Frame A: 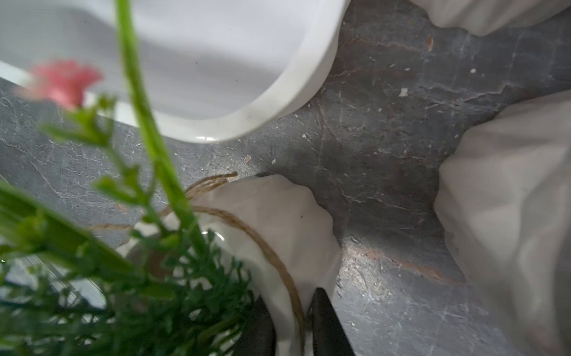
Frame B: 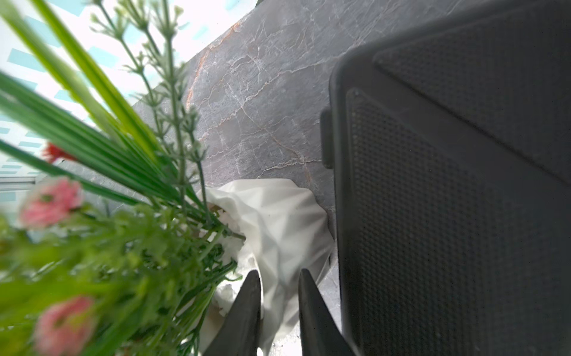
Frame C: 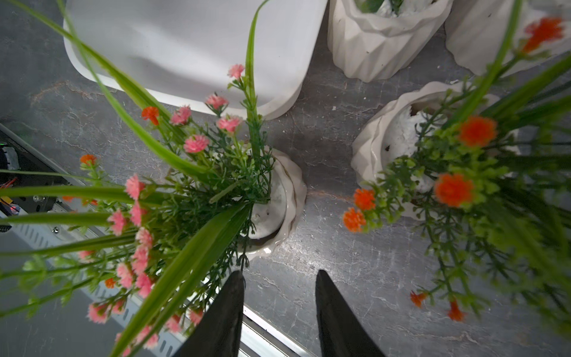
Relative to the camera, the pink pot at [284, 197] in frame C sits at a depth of 15.4 cm.
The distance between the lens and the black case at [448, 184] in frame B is 6.4 cm.
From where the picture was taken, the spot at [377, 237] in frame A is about 14.2 cm away.
